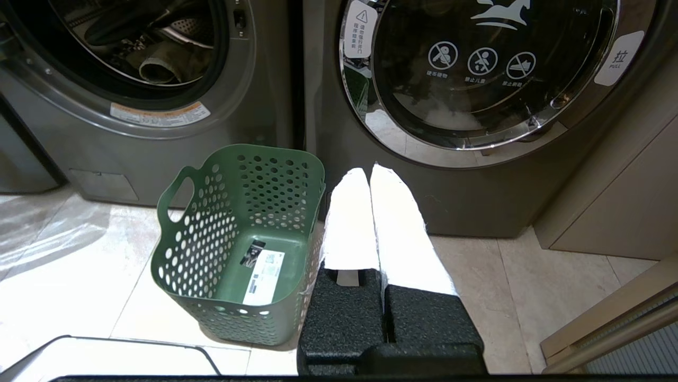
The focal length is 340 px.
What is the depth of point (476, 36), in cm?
60.7
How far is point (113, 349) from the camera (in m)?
0.76
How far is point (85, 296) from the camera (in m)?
0.84
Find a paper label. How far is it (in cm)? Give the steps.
Location: (182, 117)
Edges: (110, 115), (210, 114)
Span in the image = sqrt((210 - 110)**2 + (115 - 114)**2) = 100 px
Physical span ~ 24.4 cm
Distance = focal length * physical span / span in the image = 340 * 24.4 / 100 = 83.0 cm
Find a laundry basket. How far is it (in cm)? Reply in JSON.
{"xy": [231, 268], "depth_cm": 91.3}
